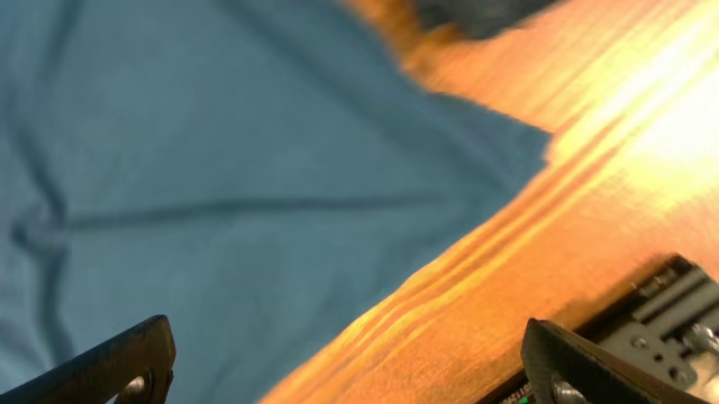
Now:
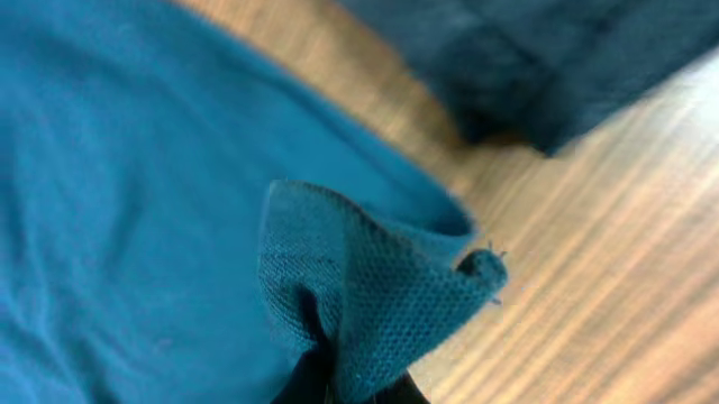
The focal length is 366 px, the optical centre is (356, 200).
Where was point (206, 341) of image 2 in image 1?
[191, 169]
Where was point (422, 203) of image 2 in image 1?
[381, 75]
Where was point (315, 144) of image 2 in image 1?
[310, 17]
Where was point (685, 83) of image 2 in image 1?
[549, 21]
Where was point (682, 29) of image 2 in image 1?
out of view
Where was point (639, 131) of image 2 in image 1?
[520, 47]
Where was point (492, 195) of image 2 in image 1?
[427, 76]
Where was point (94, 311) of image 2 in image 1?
[85, 136]
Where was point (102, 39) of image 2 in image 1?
out of view
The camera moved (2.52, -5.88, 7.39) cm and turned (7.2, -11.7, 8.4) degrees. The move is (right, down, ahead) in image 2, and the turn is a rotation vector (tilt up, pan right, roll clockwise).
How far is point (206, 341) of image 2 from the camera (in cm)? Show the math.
Match in image 1: (191, 169)
Lens distortion: small
With the camera's turn undone = (191, 169) rotated by (-7.2, 11.7, -8.4) degrees = (275, 233)
Parallax in y = 233 - 341 = -108 px
Pixels from centre = 233 - 200 = 33 px
Depth = (focal length * move down - pixels from centre * move ahead) / parallax = (366 * (-5.88) - 33 * 7.39) / (-108) = (-2152.08 - 243.87) / (-108) = -2395.95 / (-108) = 22.2 cm
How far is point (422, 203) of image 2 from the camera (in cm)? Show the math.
Match in image 1: (381, 75)
Lens distortion: small
With the camera's turn undone = (381, 75) rotated by (-7.2, 11.7, -8.4) degrees = (440, 114)
Parallax in y = 114 - 203 = -89 px
Pixels from centre = 114 - 200 = -86 px
Depth = (focal length * move down - pixels from centre * move ahead) / parallax = (366 * (-5.88) - (-86) * 7.39) / (-89) = (-2152.08 - (-635.54)) / (-89) = -1516.54 / (-89) = 17.0 cm
